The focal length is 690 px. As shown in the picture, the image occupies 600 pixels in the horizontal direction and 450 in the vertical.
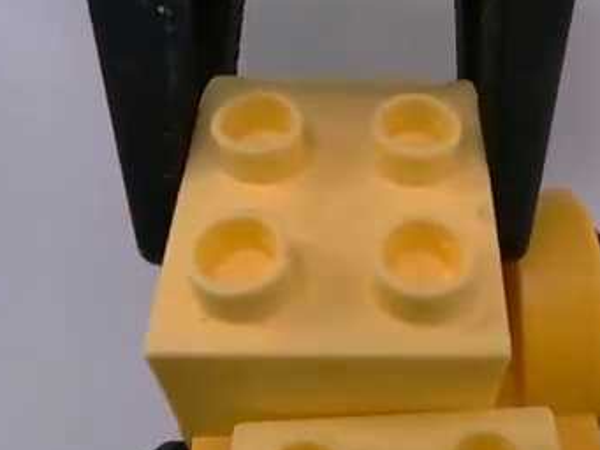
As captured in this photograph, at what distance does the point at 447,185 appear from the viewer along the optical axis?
7.2 cm

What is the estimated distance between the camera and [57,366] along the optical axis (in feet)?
0.408

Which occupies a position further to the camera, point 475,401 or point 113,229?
point 113,229

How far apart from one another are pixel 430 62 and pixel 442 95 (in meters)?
0.084

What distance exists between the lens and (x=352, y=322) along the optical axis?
0.207 feet

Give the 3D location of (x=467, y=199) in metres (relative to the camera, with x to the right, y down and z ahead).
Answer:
(0.018, -0.003, 0.071)

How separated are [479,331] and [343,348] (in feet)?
0.041

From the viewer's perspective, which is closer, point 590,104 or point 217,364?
point 217,364

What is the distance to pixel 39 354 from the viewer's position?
12.6 centimetres

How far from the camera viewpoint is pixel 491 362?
61mm

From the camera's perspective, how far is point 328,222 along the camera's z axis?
70 millimetres

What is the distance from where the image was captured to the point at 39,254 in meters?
0.140

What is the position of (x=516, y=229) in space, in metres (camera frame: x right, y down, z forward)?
(0.025, 0.001, 0.077)

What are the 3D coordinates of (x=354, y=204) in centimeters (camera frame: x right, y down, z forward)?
(0.6, -0.2, 7.1)

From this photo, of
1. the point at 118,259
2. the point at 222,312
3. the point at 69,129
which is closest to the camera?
the point at 222,312

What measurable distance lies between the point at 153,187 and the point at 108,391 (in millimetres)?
54

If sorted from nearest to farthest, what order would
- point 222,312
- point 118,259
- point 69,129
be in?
point 222,312 < point 118,259 < point 69,129

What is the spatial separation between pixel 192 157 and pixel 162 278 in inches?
0.60

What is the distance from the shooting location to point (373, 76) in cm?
15.7

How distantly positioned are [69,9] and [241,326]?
0.484 ft

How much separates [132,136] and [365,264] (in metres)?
0.029

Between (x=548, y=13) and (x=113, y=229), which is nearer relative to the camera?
(x=548, y=13)

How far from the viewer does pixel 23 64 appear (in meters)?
0.175
